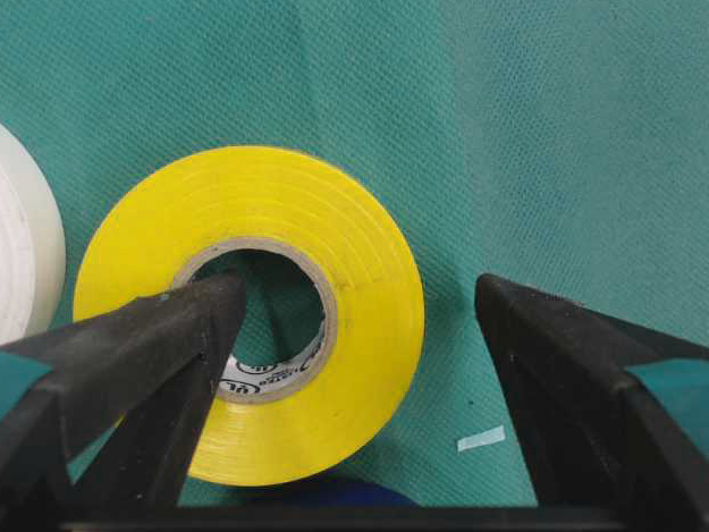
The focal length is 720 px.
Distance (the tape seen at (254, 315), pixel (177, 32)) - 67 millimetres.
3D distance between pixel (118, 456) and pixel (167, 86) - 85 millimetres.
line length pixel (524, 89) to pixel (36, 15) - 113 millimetres.
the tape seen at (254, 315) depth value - 170 millimetres.
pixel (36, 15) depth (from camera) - 160 millimetres.
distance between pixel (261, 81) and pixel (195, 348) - 66 millimetres.
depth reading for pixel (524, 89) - 172 millimetres.
